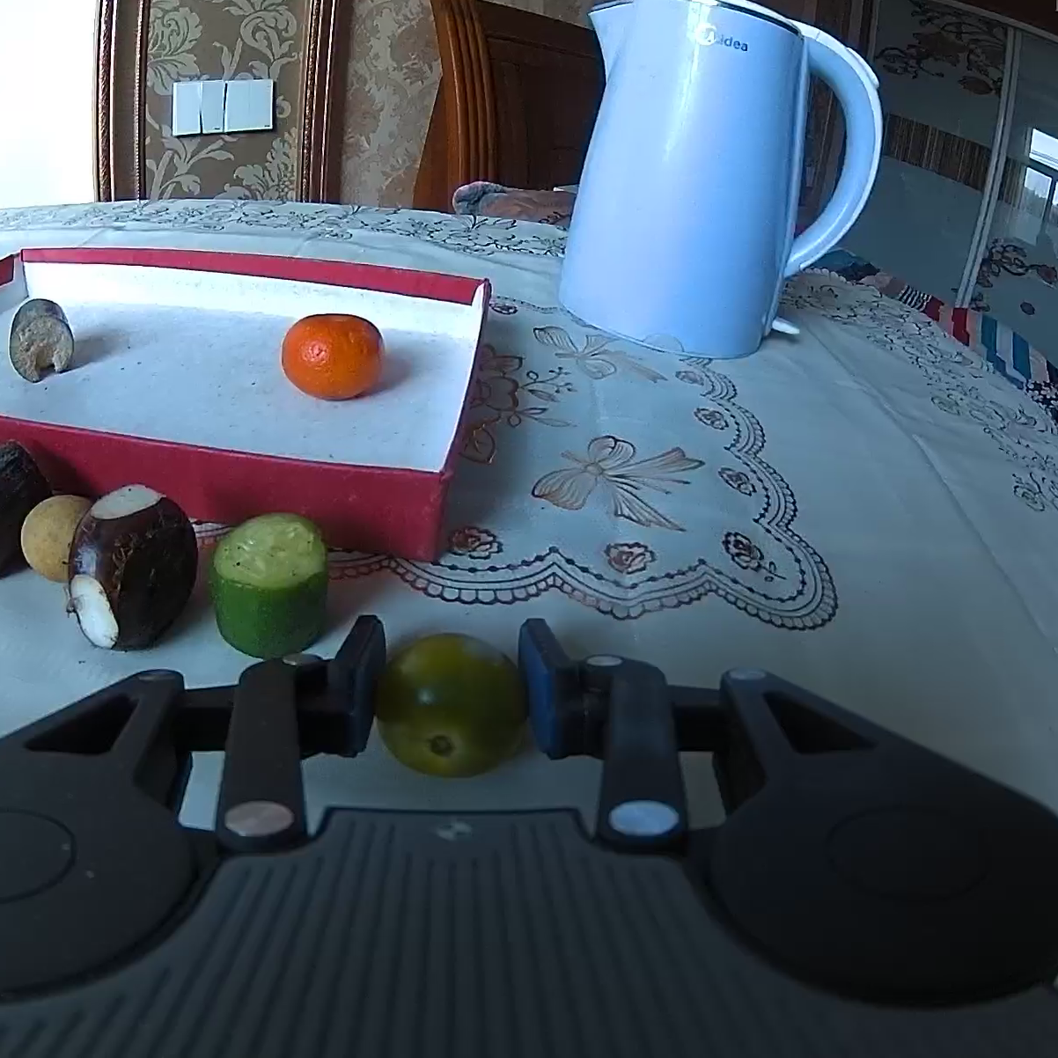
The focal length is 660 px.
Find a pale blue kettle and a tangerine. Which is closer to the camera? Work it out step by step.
Pale blue kettle: pixel (701, 179), depth: about 31.6 cm
Tangerine: pixel (333, 355), depth: about 25.9 cm
Comparison: 25.9 < 31.6
Answer: tangerine
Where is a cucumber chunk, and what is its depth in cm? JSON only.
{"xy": [271, 584], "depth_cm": 15.1}
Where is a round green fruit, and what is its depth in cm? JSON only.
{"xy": [450, 702], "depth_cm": 11.7}
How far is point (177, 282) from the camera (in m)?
0.346
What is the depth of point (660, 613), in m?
0.190
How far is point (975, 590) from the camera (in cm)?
20.7
